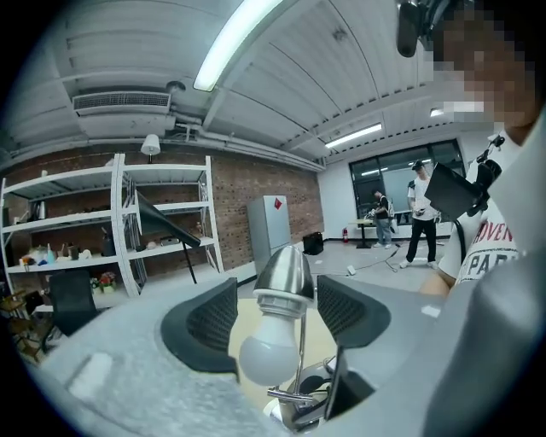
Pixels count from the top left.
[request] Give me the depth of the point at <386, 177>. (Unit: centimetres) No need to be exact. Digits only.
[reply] 296
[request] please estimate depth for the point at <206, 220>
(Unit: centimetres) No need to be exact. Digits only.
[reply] 182
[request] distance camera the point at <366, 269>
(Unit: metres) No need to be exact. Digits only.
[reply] 1.92
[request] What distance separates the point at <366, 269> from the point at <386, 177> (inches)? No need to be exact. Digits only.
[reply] 113
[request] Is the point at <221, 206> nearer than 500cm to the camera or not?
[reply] yes
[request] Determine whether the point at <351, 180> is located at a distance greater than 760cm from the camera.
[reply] no
